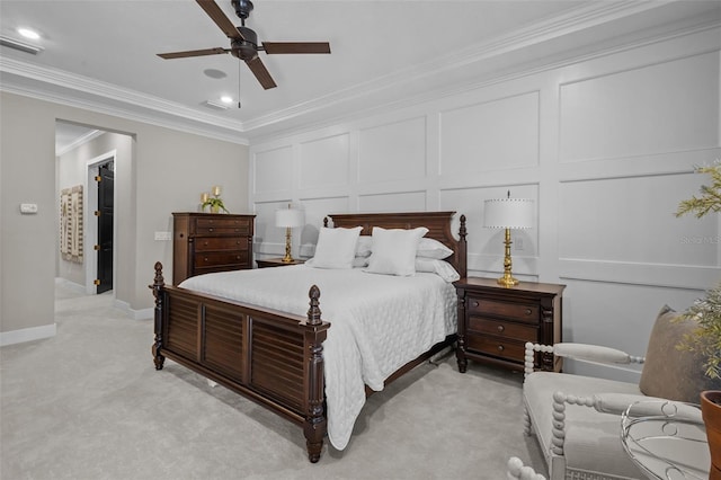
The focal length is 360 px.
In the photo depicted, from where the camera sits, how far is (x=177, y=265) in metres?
4.86

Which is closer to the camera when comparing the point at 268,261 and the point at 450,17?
the point at 450,17

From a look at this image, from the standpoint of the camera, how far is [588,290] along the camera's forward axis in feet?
9.77

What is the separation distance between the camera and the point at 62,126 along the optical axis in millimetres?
5801

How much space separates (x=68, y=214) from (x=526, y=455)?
8.63 m

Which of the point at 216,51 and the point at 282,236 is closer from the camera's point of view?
the point at 216,51

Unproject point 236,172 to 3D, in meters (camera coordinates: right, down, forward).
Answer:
(-2.02, -1.09, 5.82)

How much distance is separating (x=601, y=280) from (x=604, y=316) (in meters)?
0.29

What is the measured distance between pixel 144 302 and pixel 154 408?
2.91 m

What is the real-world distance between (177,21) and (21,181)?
2.65 metres

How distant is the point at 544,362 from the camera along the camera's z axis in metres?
2.63

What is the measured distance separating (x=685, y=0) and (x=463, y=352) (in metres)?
2.89

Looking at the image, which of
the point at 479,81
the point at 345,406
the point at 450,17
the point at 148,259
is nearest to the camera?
the point at 345,406

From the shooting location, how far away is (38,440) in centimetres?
203

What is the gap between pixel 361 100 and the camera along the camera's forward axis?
4148 mm

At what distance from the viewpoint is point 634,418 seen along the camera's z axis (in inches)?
45.3

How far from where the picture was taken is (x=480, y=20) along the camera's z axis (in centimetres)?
279

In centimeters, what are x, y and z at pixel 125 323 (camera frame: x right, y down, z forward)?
(-296, 106, 452)

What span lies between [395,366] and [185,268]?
3365 millimetres

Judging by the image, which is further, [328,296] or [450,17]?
[450,17]

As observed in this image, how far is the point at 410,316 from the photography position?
270 centimetres

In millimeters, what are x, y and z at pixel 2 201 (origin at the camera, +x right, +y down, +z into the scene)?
(-3728, -405, 3742)

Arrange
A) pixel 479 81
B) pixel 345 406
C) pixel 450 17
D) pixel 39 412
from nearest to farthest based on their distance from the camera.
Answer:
pixel 345 406
pixel 39 412
pixel 450 17
pixel 479 81
